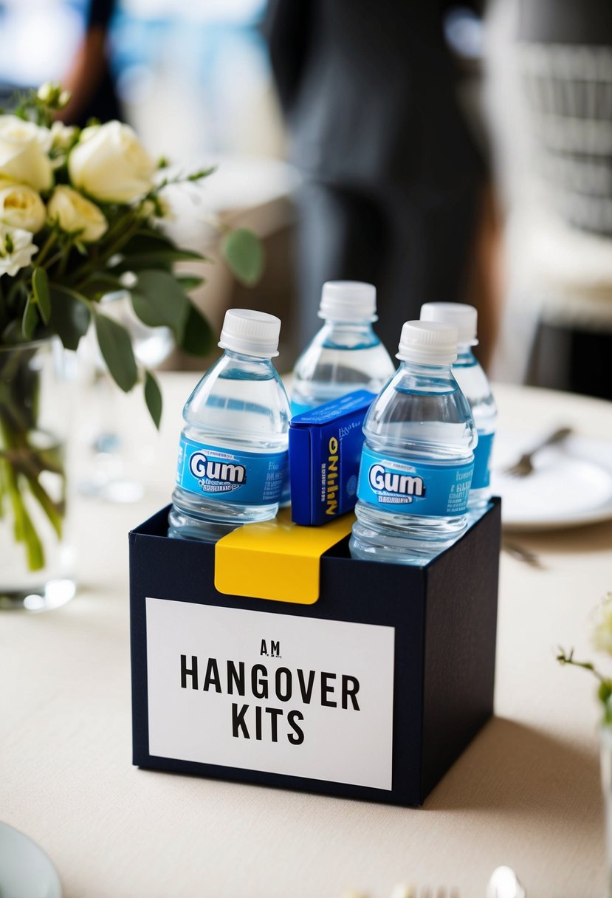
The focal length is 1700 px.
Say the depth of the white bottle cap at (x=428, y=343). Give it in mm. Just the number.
869

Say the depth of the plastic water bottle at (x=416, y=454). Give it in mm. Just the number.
880

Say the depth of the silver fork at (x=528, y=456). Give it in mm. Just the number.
1348

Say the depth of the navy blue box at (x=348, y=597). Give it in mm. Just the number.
862

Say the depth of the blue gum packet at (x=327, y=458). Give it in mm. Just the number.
895

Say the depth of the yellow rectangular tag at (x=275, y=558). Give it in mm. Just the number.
860

